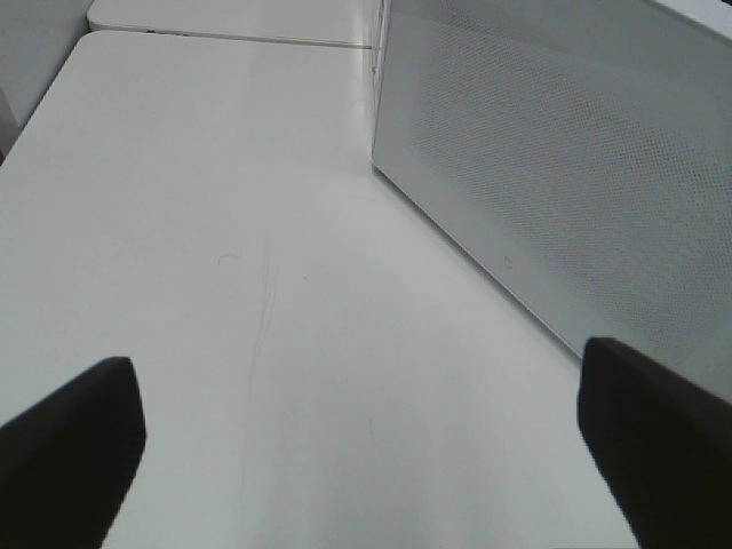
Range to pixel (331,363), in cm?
40.4
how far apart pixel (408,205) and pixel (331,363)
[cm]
18.0
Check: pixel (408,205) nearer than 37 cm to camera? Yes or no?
No.
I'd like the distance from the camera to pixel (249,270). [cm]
45.5
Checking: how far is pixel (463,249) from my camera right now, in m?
0.486
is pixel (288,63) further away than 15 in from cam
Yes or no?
Yes.
